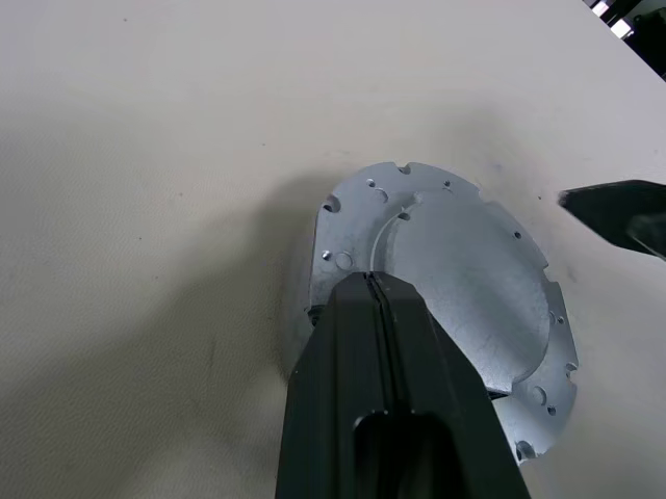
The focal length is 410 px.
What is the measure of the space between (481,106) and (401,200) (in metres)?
0.136

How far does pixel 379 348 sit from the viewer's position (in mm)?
66

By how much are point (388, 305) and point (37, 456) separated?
8.5 centimetres

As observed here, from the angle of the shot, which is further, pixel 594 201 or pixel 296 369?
pixel 594 201

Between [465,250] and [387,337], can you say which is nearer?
[387,337]

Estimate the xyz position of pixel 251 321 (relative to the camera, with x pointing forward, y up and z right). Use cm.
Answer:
(12.3, -2.1, -2.4)

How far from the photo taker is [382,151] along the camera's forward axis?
7.05 inches

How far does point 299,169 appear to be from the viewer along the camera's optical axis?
6.12 inches

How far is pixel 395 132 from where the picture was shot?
0.188 meters

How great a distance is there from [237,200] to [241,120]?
35 mm

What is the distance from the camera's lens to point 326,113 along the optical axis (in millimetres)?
174

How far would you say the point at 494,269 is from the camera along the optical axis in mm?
118

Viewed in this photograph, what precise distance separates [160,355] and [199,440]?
0.024 metres

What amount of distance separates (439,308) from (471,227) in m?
0.031

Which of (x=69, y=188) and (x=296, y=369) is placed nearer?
(x=296, y=369)

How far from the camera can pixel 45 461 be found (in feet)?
0.296

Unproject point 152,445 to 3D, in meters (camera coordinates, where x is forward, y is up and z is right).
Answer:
(0.099, -0.048, -0.044)

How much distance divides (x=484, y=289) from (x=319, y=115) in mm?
101

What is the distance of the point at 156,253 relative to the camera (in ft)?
0.397

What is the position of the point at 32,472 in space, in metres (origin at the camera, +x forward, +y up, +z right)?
(0.089, -0.049, -0.065)

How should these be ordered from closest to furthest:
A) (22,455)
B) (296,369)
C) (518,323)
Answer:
(296,369)
(22,455)
(518,323)

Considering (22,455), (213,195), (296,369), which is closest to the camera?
(296,369)

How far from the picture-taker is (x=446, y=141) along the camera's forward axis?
0.661 feet
